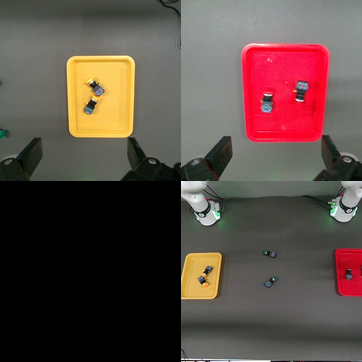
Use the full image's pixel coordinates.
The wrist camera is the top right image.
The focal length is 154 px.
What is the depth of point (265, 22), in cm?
46.0
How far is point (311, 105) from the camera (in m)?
0.54
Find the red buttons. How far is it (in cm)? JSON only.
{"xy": [266, 103], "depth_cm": 50.8}
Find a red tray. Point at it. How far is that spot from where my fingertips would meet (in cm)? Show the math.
Where the fingertips would meet: at (277, 145), depth ≈ 16.4 cm
Red tray: at (285, 65), depth ≈ 49.5 cm
Ahead = object depth - fingertip depth = 49.5 - 16.4 = 33.1 cm
Right of the fingertips ≈ 0.7 cm
Down from the fingertips ≈ -13.2 cm
Total distance = √(ahead² + right² + down²) = √(33.1² + 0.7² + (-13.2)²) = 35.6 cm
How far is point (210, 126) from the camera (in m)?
0.54
